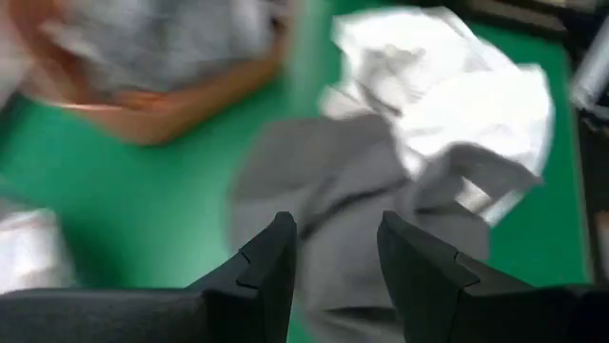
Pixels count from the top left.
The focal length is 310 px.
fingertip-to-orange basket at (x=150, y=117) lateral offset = Left 7 inches.
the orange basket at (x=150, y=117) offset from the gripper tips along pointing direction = 8 inches.
